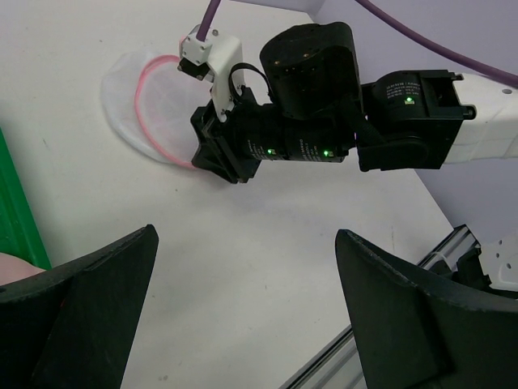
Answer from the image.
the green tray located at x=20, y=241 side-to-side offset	left 8.5 inches
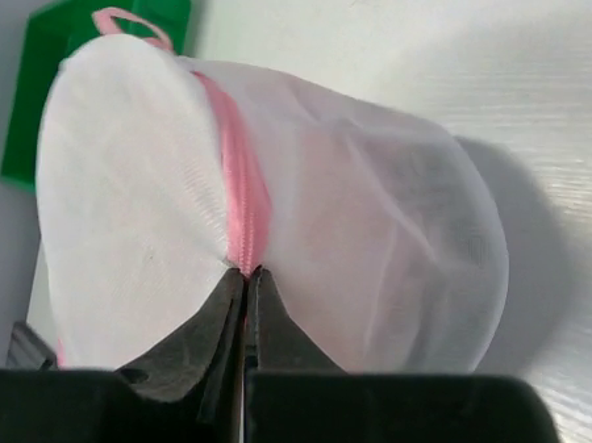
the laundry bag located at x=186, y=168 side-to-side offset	left 0.9 inches
